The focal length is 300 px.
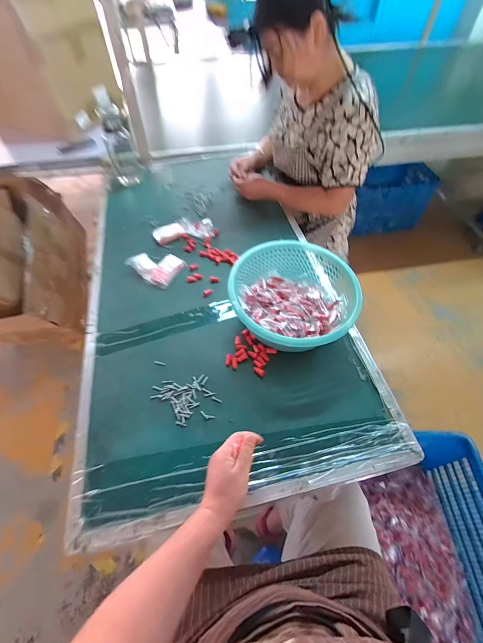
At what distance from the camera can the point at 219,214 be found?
1011 millimetres

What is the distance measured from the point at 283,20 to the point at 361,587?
117.5cm

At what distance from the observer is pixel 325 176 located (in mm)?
885

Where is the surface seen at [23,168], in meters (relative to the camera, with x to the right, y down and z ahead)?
(-0.908, -0.640, 1.242)

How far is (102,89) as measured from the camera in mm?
1283

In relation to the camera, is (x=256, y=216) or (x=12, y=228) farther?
(x=12, y=228)

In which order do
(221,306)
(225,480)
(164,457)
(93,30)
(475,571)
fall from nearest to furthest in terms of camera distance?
(225,480)
(164,457)
(221,306)
(475,571)
(93,30)

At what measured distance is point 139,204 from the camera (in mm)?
1009

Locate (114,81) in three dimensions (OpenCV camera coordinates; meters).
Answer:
(-0.541, -1.019, 1.265)

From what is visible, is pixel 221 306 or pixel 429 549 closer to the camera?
pixel 221 306

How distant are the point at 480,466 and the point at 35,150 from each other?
229.5cm

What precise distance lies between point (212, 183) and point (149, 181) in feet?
0.779

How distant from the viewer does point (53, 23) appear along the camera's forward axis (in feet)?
3.539

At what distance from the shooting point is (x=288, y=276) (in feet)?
2.468

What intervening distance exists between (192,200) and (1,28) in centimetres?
94.7

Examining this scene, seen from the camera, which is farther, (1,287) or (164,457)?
(1,287)

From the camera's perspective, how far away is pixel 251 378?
618 mm

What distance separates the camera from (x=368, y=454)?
52.5cm

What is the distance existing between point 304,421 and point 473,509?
2.685 feet

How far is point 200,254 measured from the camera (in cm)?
84.2

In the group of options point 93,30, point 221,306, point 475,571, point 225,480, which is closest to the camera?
point 225,480

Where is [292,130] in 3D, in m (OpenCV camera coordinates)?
(0.158, -0.598, 0.931)

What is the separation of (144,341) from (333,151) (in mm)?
735
